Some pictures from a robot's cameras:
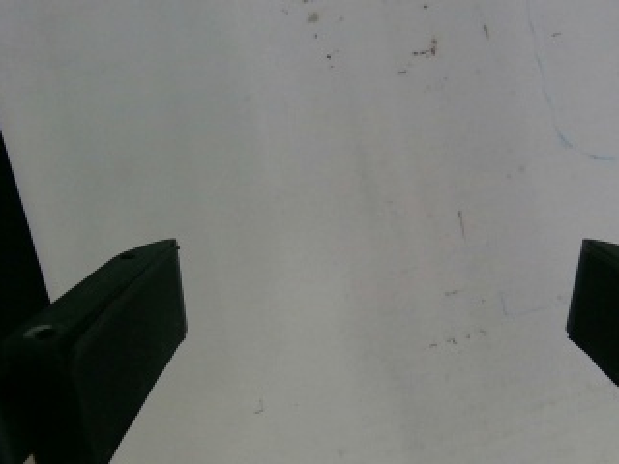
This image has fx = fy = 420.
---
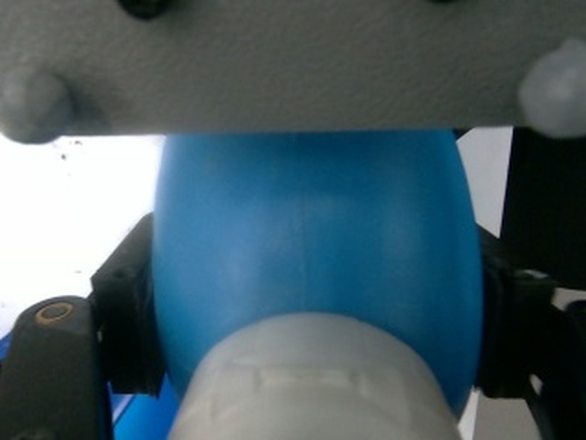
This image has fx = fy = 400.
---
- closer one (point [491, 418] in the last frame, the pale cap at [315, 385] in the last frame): The pale cap at [315, 385] in the last frame
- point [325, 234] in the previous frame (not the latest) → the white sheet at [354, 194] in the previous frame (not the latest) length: 2.8 cm
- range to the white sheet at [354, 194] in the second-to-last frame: 23.5 cm
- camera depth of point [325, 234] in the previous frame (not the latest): 23.7 cm
